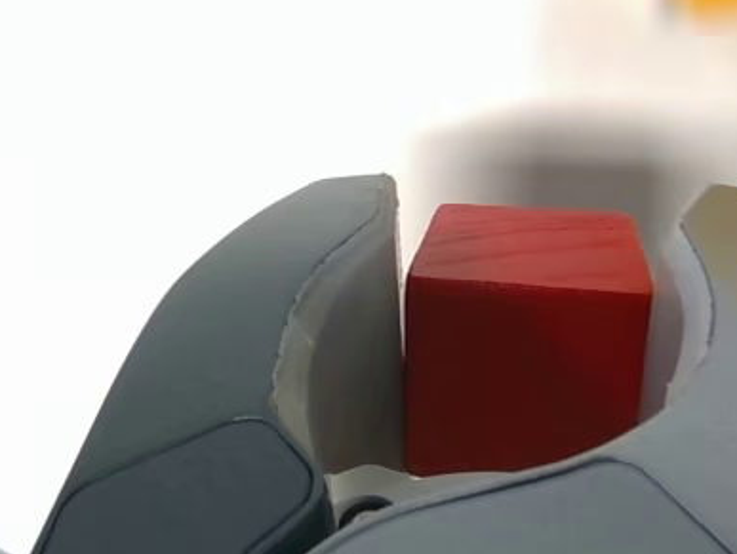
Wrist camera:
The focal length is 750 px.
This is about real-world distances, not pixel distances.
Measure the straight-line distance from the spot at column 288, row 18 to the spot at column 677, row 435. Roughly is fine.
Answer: about 187 millimetres
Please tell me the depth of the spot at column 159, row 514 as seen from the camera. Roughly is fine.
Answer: about 68 millimetres
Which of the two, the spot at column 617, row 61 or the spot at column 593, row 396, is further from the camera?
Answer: the spot at column 617, row 61
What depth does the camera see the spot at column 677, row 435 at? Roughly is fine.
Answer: about 64 millimetres
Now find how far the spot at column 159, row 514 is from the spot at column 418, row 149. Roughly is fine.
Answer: about 174 millimetres
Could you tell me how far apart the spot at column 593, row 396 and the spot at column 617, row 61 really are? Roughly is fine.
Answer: about 126 millimetres
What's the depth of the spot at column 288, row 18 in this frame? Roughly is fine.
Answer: about 219 millimetres
